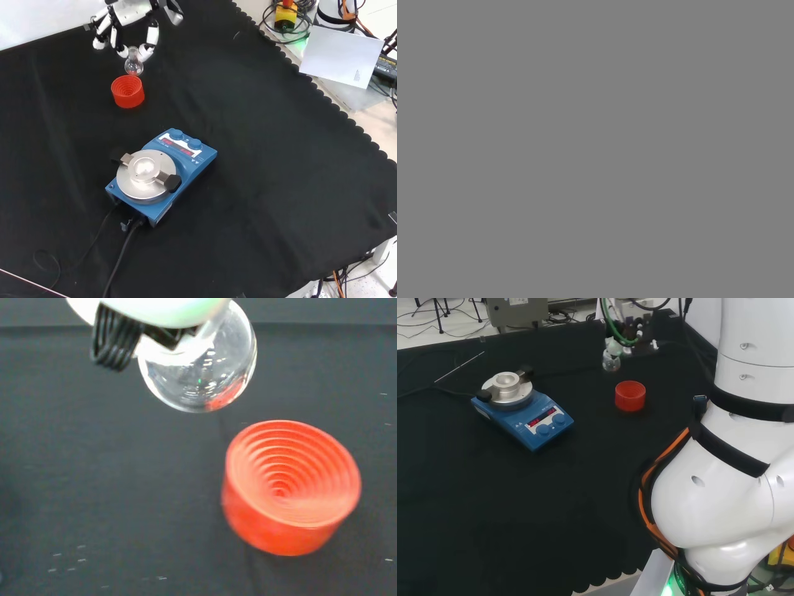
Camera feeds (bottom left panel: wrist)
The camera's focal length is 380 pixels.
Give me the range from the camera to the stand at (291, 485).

approximately 31.4 cm

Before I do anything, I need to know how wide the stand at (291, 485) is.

approximately 9.6 cm

